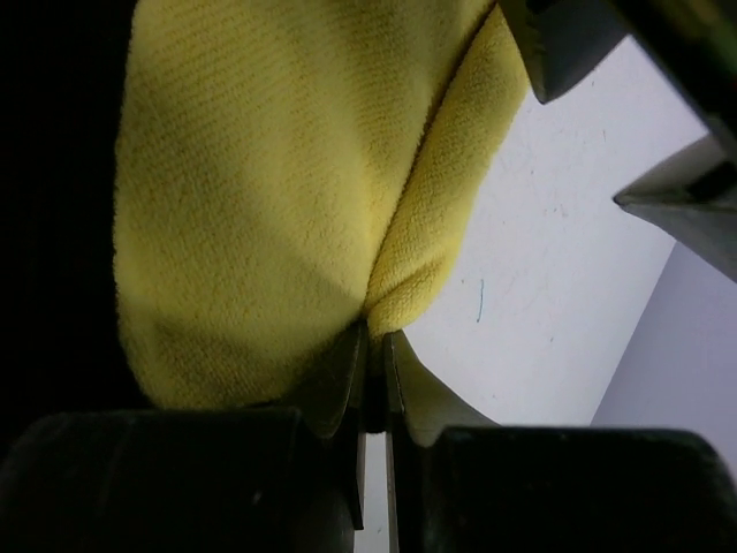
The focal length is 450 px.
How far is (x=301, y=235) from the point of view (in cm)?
11.3

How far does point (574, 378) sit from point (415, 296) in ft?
1.097

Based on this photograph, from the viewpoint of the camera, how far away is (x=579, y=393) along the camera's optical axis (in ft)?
1.505

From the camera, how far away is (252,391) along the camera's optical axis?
0.121 meters

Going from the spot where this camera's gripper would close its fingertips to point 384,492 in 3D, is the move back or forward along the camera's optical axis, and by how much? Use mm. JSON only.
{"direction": "forward", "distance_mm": 62}

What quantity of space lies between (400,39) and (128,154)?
0.073 m

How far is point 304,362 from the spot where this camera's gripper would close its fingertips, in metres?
0.027

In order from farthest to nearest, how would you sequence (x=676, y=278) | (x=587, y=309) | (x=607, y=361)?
(x=676, y=278)
(x=607, y=361)
(x=587, y=309)

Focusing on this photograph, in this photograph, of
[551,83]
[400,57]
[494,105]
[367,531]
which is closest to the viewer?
[551,83]

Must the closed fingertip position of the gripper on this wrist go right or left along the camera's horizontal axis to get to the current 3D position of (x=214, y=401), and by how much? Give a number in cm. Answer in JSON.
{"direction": "left", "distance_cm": 3.9}

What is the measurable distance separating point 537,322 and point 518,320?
0.033 m

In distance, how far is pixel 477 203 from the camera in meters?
0.191

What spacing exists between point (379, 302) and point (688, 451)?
0.113 m

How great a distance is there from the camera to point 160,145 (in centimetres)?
8.3

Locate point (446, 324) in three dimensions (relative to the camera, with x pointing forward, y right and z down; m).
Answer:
(0.205, 0.031, 0.018)

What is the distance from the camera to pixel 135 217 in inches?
3.30

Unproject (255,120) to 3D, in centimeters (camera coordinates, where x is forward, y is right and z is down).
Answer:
(9.4, -2.6, -3.4)

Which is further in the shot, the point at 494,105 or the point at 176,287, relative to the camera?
the point at 494,105

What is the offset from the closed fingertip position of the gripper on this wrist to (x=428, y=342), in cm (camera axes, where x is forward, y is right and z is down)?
(4.9, 2.4, 0.8)

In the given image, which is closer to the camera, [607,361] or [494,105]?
[494,105]

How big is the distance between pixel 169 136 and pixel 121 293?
3.2 cm

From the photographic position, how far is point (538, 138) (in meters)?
0.214

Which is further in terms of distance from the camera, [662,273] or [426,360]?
[662,273]

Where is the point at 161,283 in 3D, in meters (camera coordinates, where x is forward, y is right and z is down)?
(0.092, -0.044, 0.000)

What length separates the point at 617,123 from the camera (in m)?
0.290

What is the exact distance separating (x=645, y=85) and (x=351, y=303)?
29.6 cm

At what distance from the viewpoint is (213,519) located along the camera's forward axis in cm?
3.0
